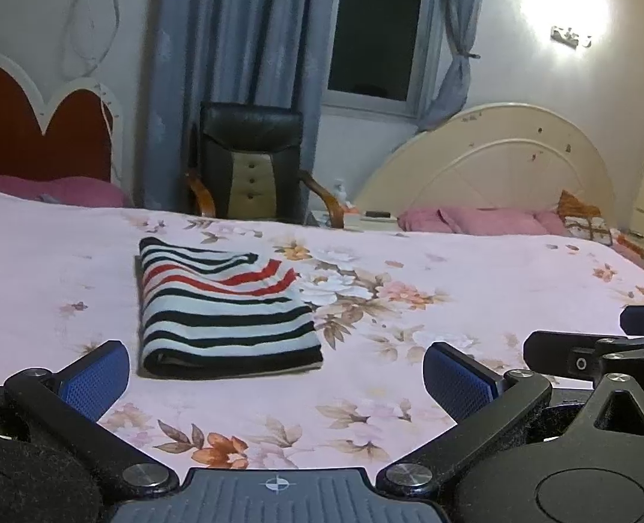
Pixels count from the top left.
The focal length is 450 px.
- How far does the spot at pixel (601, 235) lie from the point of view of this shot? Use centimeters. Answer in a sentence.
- From the lens, the spot at pixel (601, 235) is about 243.6 centimeters away.
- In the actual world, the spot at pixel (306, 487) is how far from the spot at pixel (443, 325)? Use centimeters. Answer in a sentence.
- The vector from the spot at pixel (306, 487) to the spot at pixel (443, 325) has a length of 69.1 centimeters.
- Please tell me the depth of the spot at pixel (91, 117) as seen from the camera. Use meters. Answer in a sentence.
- Measured from the camera, the spot at pixel (91, 117) is 1.785 meters away.
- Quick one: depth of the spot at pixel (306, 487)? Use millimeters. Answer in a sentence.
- The depth of the spot at pixel (306, 487) is 64 millimeters.
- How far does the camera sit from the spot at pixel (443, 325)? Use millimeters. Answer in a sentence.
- The z-distance from the camera to the spot at pixel (443, 325) is 720 millimeters.
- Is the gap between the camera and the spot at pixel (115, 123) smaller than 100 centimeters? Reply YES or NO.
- NO
